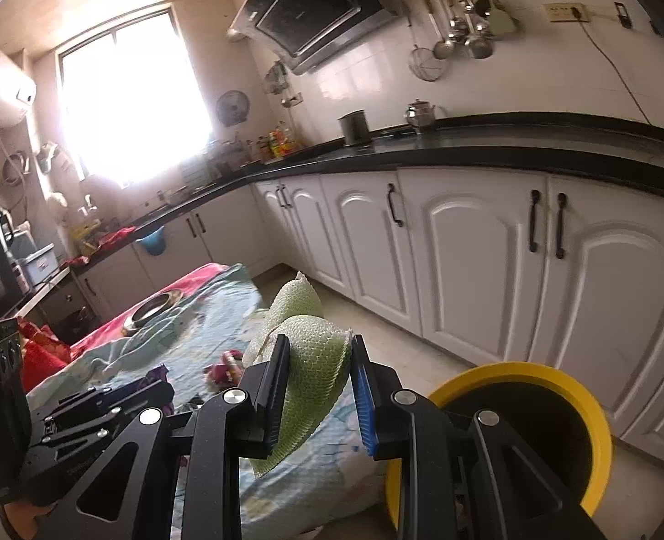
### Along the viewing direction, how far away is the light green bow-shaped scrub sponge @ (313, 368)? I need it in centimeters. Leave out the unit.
11.4

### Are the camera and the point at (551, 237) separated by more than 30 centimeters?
Yes.

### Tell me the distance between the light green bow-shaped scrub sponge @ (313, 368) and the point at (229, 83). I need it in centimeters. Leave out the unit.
251.4

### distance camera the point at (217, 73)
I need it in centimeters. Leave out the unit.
178.4

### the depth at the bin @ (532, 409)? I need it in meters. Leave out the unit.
0.277

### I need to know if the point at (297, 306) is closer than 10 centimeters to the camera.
No.

